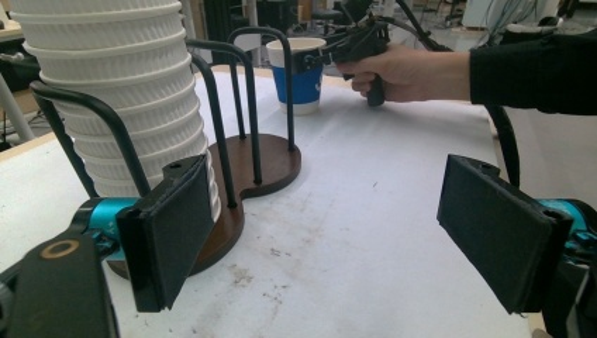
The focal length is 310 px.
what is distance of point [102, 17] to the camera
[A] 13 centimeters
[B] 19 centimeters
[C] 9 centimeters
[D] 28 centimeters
A
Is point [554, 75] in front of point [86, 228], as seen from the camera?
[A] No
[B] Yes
A
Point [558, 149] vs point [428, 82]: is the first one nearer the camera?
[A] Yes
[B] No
B
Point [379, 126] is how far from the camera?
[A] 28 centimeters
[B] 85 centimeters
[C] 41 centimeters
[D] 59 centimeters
C
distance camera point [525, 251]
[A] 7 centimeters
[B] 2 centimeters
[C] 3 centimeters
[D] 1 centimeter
A
